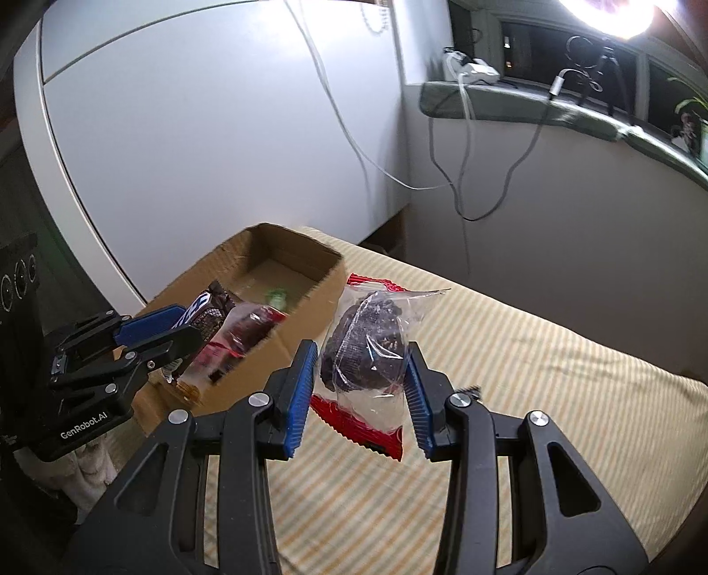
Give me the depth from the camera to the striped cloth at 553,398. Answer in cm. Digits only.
18.0

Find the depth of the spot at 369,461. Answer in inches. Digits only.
7.1

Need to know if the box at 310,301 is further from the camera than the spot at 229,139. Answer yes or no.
No.

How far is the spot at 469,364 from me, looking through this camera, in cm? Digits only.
22.7

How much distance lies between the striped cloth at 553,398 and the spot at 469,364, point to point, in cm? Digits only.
9.3

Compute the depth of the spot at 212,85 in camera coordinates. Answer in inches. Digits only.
9.6

